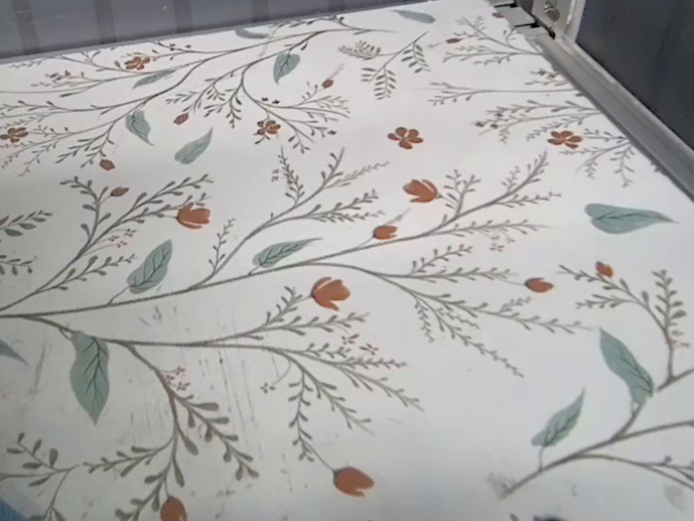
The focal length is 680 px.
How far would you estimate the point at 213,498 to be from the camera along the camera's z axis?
0.22 m

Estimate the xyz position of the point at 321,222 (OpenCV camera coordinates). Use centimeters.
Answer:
(-1.4, -1.7, 30.8)

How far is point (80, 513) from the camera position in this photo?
20.9 cm

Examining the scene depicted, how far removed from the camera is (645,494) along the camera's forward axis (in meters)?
0.24

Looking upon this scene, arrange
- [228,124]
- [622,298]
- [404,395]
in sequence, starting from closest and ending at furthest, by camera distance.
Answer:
[404,395] → [622,298] → [228,124]

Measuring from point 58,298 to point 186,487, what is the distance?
0.317 ft

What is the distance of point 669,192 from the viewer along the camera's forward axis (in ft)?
1.10

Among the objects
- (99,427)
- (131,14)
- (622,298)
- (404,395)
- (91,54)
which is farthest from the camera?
(131,14)

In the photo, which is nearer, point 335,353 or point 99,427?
point 99,427

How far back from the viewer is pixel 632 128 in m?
0.37

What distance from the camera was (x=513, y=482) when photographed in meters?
0.23

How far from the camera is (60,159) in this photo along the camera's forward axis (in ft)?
1.08

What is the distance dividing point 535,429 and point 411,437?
0.131 feet

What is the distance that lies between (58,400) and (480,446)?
0.14 m

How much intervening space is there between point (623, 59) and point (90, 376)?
1.318 ft

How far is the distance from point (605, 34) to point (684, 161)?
17.4 cm

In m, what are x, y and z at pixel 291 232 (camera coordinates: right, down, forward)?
(-0.027, -0.012, 0.303)

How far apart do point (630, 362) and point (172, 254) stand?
17.5 centimetres

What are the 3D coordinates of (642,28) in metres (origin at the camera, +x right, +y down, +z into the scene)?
(0.180, -0.139, 0.467)

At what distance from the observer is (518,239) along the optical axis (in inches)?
12.18

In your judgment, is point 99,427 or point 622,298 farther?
point 622,298

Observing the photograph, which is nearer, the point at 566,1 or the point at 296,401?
the point at 296,401

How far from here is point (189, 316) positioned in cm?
26.6
